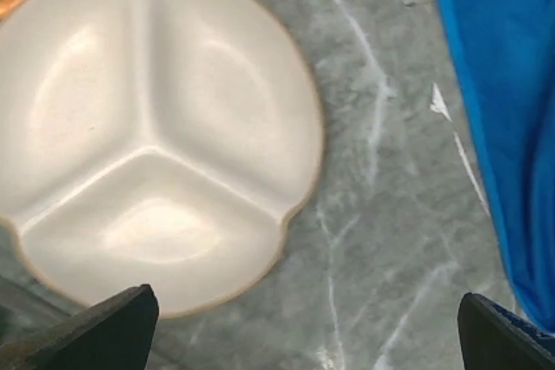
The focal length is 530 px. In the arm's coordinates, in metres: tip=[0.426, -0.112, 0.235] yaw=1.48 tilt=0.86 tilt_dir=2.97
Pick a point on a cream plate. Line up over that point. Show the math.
Cream plate: pixel (142, 116)
Going straight down, the gripper lands at: (289, 257)
Gap right in the image ≈ -0.090 m
Gap up in the image ≈ 0.086 m
Image right, in the arm's axes = (cos(yaw), sin(yaw)) = (cos(1.48), sin(1.48)) = (0.091, 0.996)
Image up, in the arm's axes = (-sin(yaw), cos(yaw)) = (-0.996, 0.091)
Move = gap right * image right + gap up * image up = -0.090 * (0.091, 0.996) + 0.086 * (-0.996, 0.091) = (-0.094, -0.082) m
Goal = tip + move = (0.426, -0.112) + (-0.094, -0.082) = (0.332, -0.194) m
Distance to move = sqrt((-0.094)^2 + (-0.082)^2) = 0.125 m
Lined up to begin with (within 0.02 m)? 0.125 >= 0.02, so no
